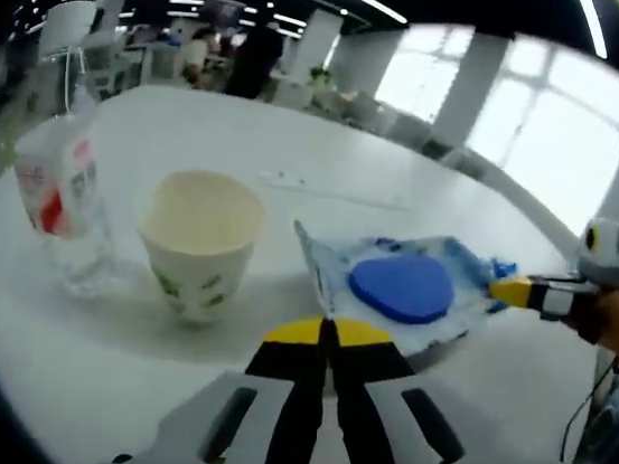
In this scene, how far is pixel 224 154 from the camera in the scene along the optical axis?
0.336m

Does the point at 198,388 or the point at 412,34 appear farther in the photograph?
the point at 412,34

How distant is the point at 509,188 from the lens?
5.527ft

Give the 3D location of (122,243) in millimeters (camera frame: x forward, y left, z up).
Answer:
(156, 159, -12)

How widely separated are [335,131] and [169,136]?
0.536 metres

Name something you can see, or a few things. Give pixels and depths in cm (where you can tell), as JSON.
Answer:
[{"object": "clear pouch", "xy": [401, 285]}, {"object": "paper cup", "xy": [200, 239]}, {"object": "white table", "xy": [293, 157], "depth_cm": 41.5}, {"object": "water bottle", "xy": [64, 197]}]

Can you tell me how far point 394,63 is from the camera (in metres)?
3.278

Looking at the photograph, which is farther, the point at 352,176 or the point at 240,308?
the point at 352,176

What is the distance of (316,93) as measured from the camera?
8.794 ft

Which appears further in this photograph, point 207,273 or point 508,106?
point 508,106

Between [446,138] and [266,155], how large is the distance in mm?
2886

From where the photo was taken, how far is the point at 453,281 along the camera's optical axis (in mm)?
211

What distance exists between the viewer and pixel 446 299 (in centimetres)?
18.4

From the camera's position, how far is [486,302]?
0.180 metres

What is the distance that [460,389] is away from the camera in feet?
0.467

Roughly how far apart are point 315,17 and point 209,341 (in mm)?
5857

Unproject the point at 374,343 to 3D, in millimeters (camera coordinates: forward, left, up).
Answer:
(80, -24, -42)

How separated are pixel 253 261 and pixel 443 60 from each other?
3.765m
